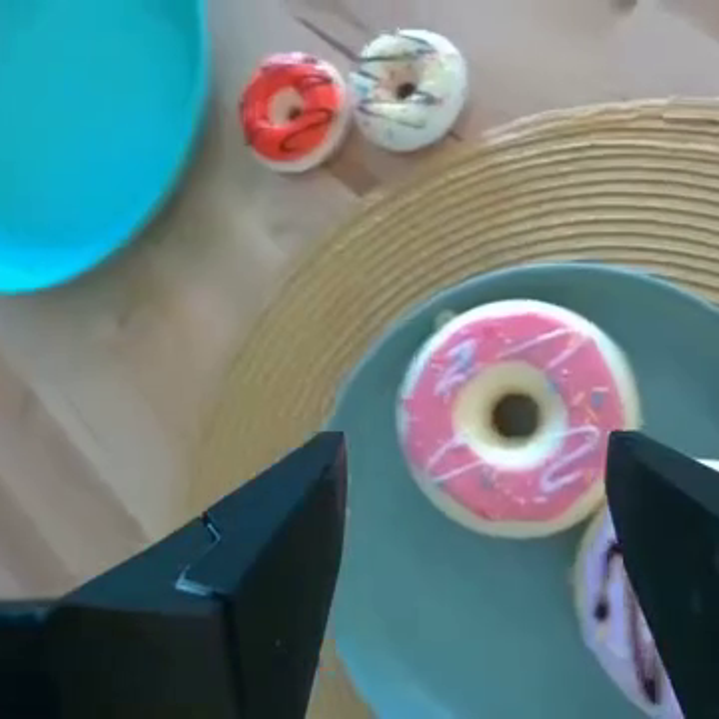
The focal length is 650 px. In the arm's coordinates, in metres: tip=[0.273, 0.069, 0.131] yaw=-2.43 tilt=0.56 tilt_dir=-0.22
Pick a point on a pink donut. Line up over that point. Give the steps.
Pink donut: pixel (514, 416)
Going straight down, the gripper lands at: (578, 439)
Offset right in the picture ≈ -0.023 m
Offset up in the picture ≈ 0.008 m
Picture right, in the arm's axes = (cos(yaw), sin(yaw)) = (cos(-2.43), sin(-2.43)) = (-0.757, -0.653)
Picture up, in the arm's axes = (-sin(yaw), cos(yaw)) = (0.653, -0.757)
Move = offset right × picture right + offset up × picture up = -0.023 × (-0.757, -0.653) + 0.008 × (0.653, -0.757) = (0.023, 0.009) m
New position = tip + move = (0.273, 0.069) + (0.023, 0.009) = (0.296, 0.078) m
Distance to move = √(0.023² + 0.009²) = 0.025 m
Lined up already (within 0.02 m)? 0.025 ≥ 0.02, so no
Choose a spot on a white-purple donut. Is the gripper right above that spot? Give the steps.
White-purple donut: pixel (616, 598)
Going straight down, the gripper lands at: (578, 439)
Offset right in the picture ≈ 0.011 m
Offset up in the picture ≈ -0.049 m
Picture right, in the arm's axes = (cos(yaw), sin(yaw)) = (cos(-2.43), sin(-2.43)) = (-0.757, -0.653)
Picture up, in the arm's axes = (-sin(yaw), cos(yaw)) = (0.653, -0.757)
Move = offset right × picture right + offset up × picture up = 0.011 × (-0.757, -0.653) + (-0.049) × (0.653, -0.757) = (-0.040, 0.030) m
New position = tip + move = (0.273, 0.069) + (-0.040, 0.030) = (0.233, 0.099) m
Distance to move = √((-0.040)² + 0.030²) = 0.050 m
Lined up (within 0.02 m)? 0.050 ≥ 0.02, so no
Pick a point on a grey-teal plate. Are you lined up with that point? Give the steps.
Grey-teal plate: pixel (390, 640)
Going straight down, the gripper lands at: (578, 439)
Offset right in the picture ≈ -0.076 m
Offset up in the picture ≈ -0.081 m
Picture right, in the arm's axes = (cos(yaw), sin(yaw)) = (cos(-2.43), sin(-2.43)) = (-0.757, -0.653)
Picture up, in the arm's axes = (-sin(yaw), cos(yaw)) = (0.653, -0.757)
Move = offset right × picture right + offset up × picture up = -0.076 × (-0.757, -0.653) + (-0.081) × (0.653, -0.757) = (0.005, 0.111) m
New position = tip + move = (0.273, 0.069) + (0.005, 0.111) = (0.278, 0.180) m
Distance to move = √(0.005² + 0.111²) = 0.111 m
Lined up (within 0.02 m)? 0.111 ≥ 0.02, so no
